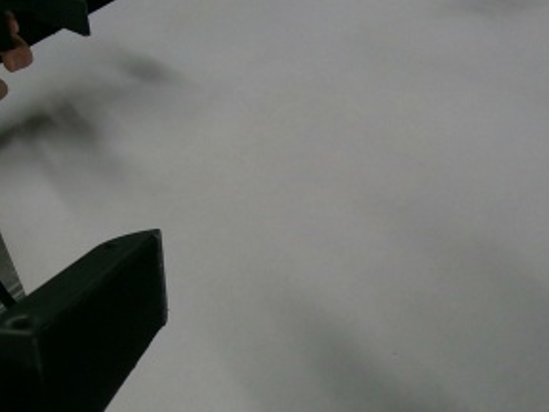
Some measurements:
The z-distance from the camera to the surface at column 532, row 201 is 17.0 cm.
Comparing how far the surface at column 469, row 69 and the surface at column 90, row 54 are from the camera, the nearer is the surface at column 469, row 69.
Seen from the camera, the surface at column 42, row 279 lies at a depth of 24.3 cm.
